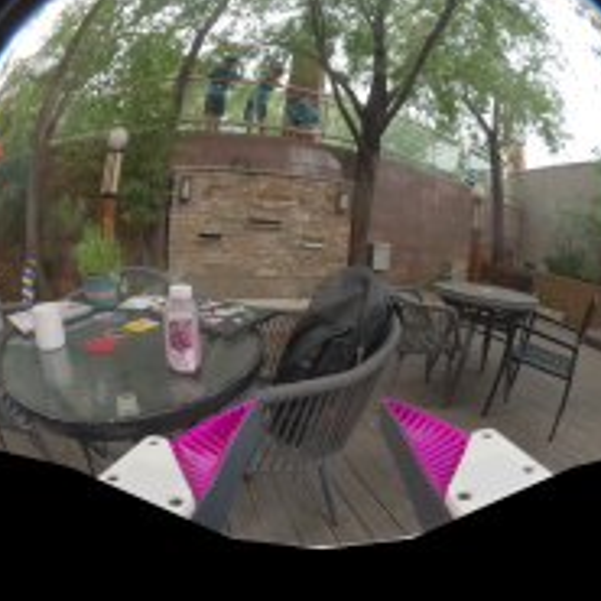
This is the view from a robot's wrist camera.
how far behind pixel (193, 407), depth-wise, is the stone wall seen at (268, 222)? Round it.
approximately 3.2 m
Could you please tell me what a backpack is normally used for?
Carrying personal belongings.
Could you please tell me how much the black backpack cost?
Sorry, the photo can't show its price.
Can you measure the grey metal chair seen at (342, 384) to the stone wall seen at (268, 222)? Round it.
approximately 3.3 m
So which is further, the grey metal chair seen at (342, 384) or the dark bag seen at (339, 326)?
the dark bag
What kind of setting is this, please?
An outdoor patio with wooden decking.
